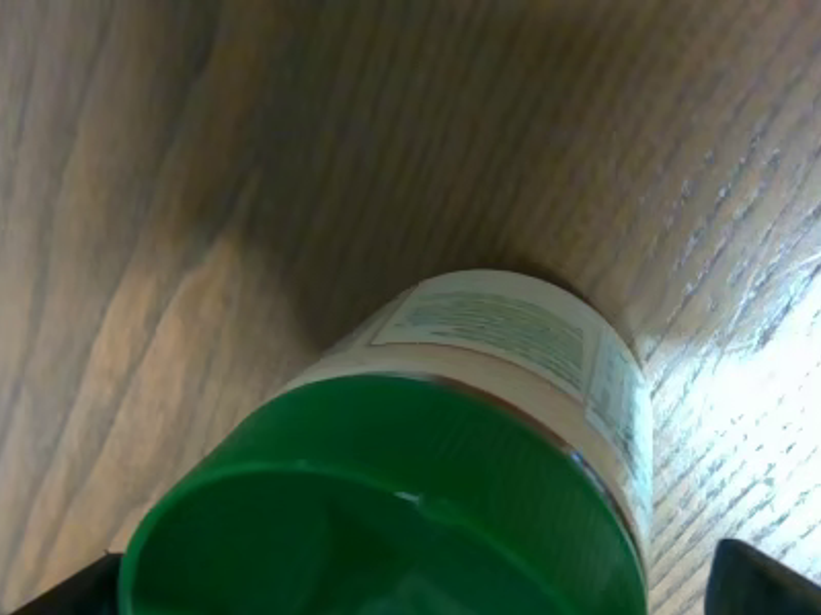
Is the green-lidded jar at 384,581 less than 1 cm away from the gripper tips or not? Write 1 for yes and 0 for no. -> 0
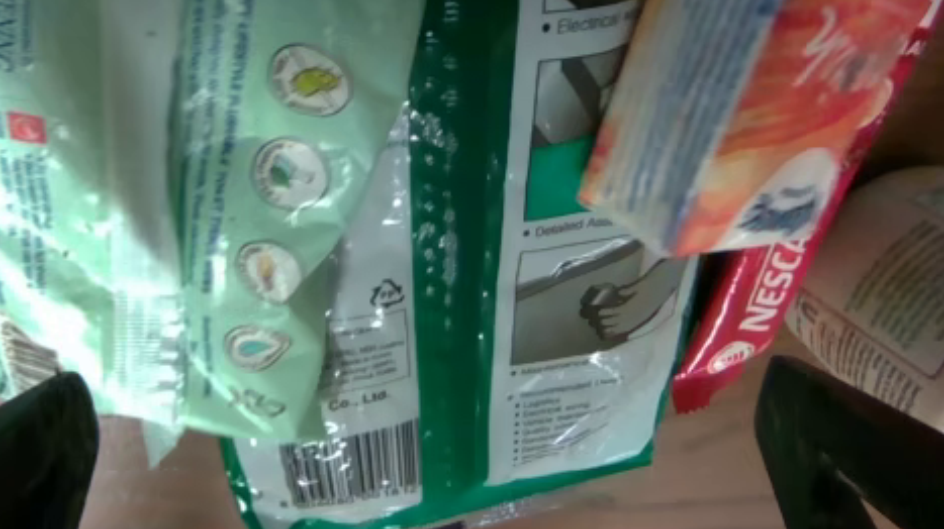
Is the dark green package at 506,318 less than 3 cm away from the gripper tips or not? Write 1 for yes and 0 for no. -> 0
